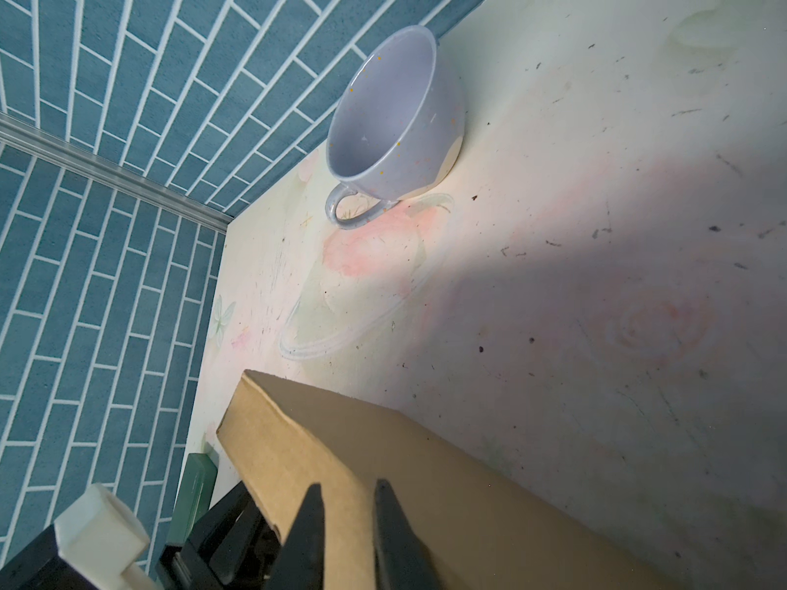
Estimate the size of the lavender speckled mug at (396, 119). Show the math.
Real size ~ 12.1 cm
Opposite edges: (326, 160), (459, 84)
Size in the image = sqrt((459 - 326)**2 + (160 - 84)**2) = 153 px
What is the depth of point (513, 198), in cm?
24.4
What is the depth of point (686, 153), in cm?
17.6
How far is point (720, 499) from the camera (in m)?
0.140
